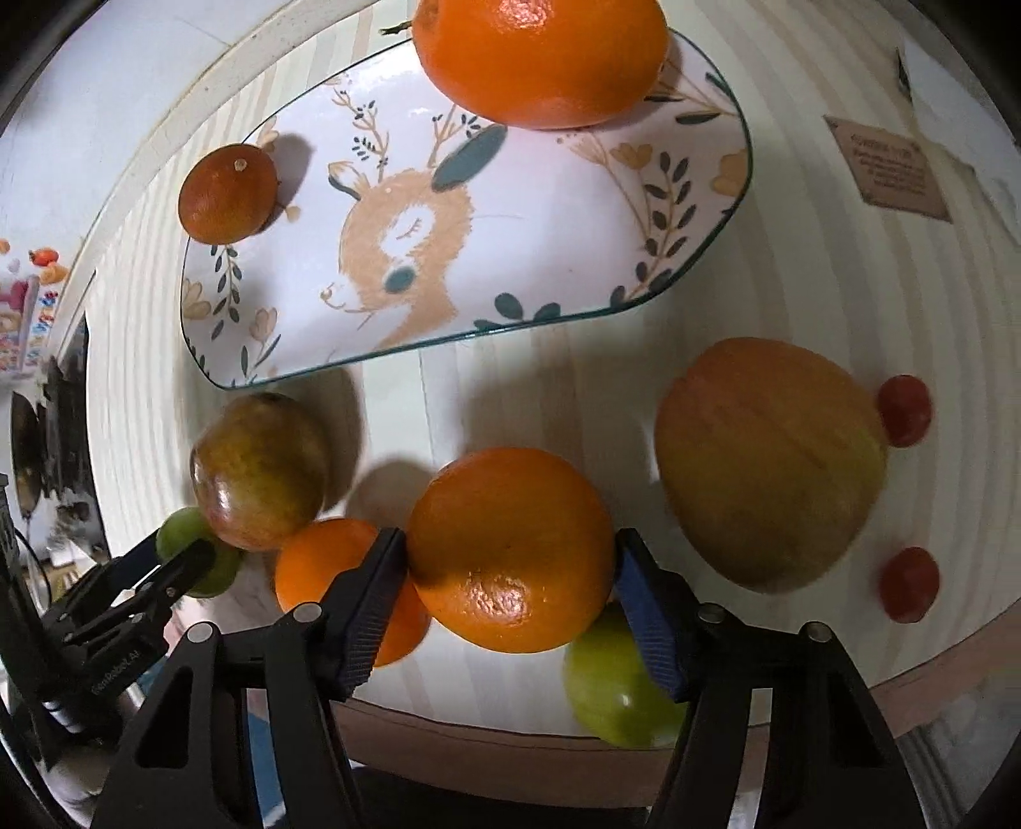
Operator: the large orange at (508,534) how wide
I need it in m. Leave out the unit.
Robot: 0.056
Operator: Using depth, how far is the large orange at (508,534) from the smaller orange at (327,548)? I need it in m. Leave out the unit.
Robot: 0.073
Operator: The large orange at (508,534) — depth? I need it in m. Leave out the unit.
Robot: 0.096
